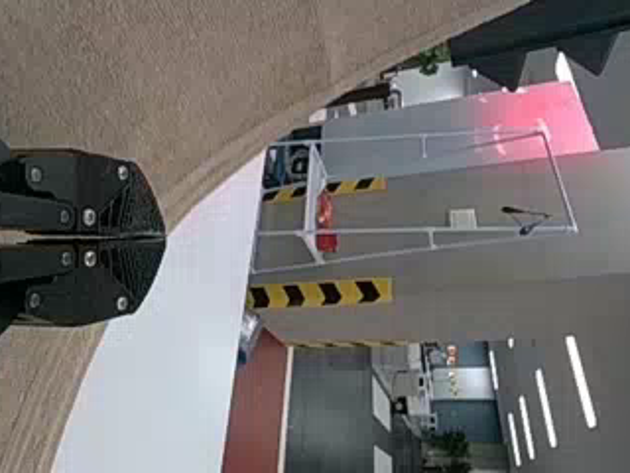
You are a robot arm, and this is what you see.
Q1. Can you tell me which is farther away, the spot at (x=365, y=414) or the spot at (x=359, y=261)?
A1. the spot at (x=365, y=414)

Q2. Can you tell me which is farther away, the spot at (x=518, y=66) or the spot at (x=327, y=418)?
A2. the spot at (x=327, y=418)

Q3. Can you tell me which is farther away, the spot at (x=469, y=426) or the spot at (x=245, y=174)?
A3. the spot at (x=469, y=426)

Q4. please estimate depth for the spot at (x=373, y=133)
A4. 263 cm

